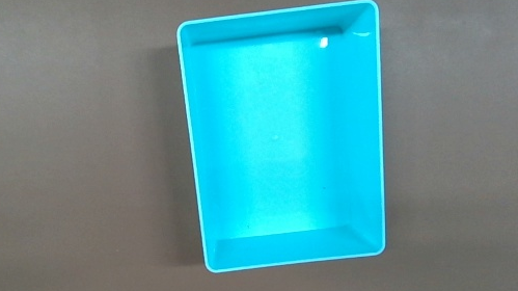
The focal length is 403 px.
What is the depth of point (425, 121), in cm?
60.1
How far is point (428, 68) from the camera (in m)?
0.586
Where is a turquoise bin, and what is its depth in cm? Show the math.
Location: (370, 135)
Edge pixels: (276, 10), (304, 262)
Size in pixels = sqrt((304 - 276)^2 + (262 - 10)^2) = 254 px
Physical size: about 32.3 cm
Distance = focal length * physical size / size in pixels = 403 * 32.3 / 254 = 51.2 cm
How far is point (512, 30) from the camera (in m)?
0.575
